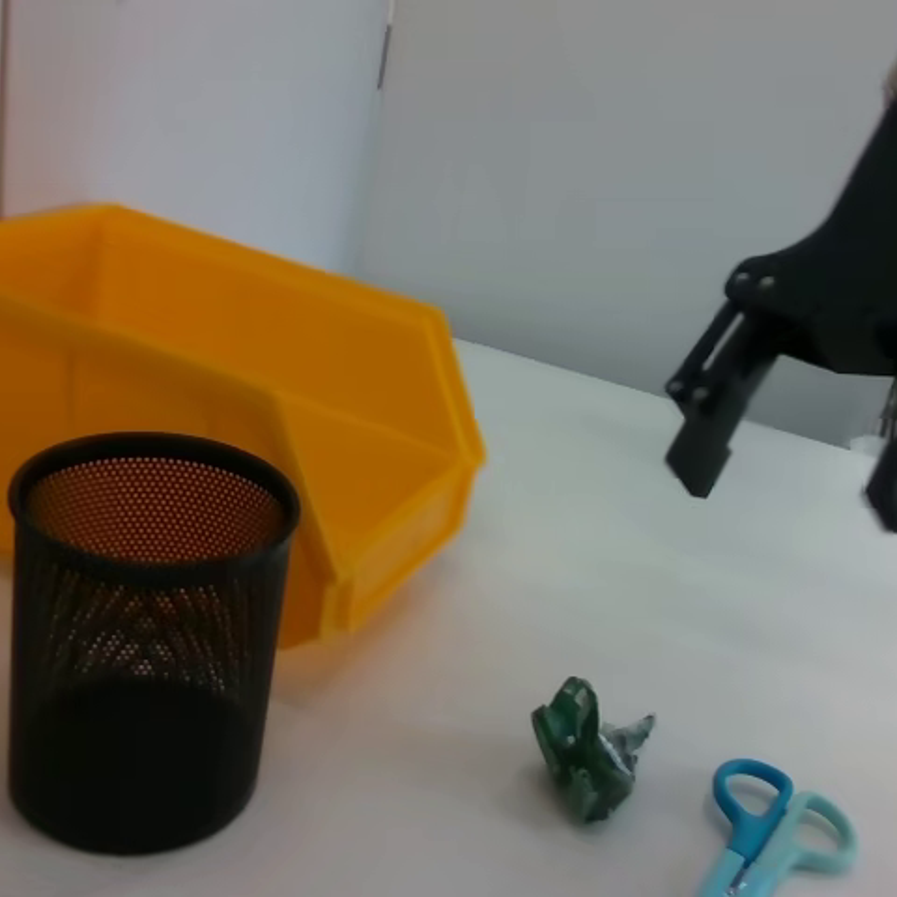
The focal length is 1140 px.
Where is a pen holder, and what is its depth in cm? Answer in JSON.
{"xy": [148, 636], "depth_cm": 31.3}
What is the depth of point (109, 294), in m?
0.550
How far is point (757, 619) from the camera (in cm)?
54.6
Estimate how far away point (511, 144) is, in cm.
82.3
